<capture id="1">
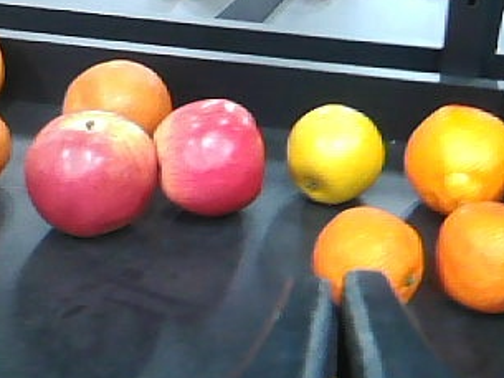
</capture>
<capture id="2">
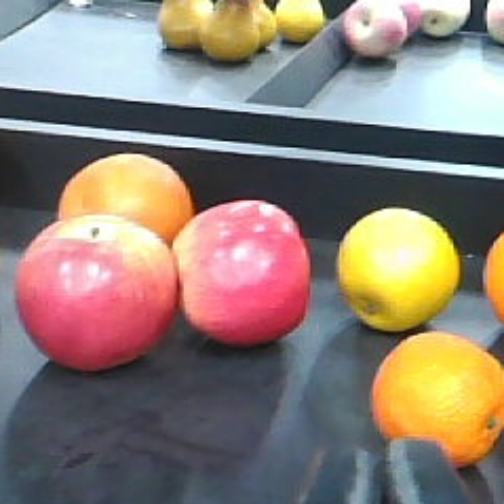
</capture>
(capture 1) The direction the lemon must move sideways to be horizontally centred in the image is left.
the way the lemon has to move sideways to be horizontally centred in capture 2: left.
